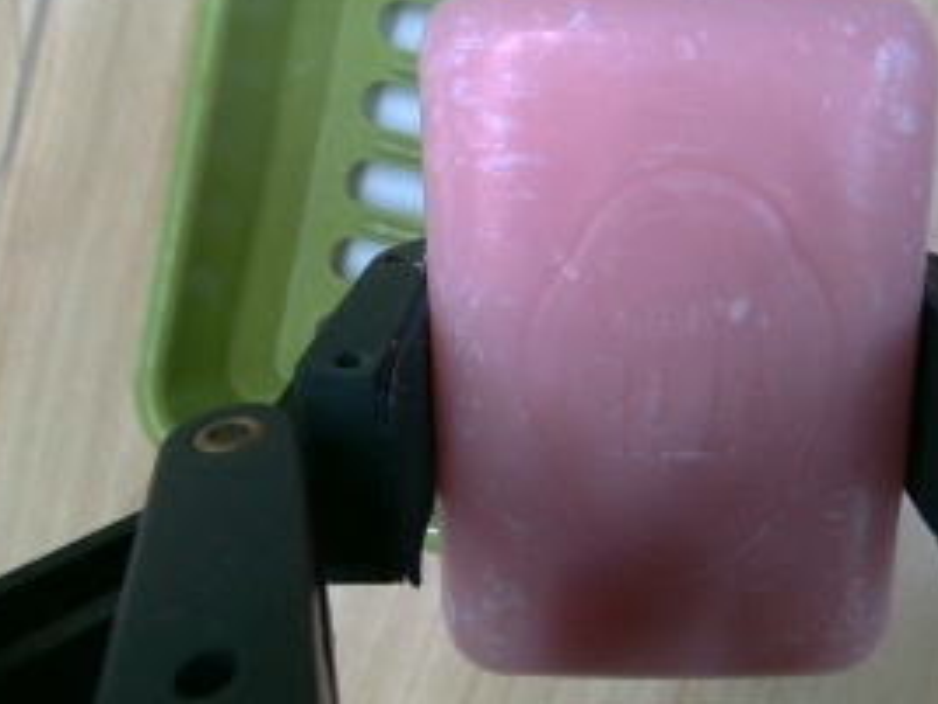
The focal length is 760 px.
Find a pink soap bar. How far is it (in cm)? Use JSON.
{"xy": [680, 131], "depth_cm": 6.3}
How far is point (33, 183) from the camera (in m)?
0.183
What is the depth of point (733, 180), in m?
0.064
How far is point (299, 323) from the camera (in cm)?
16.5
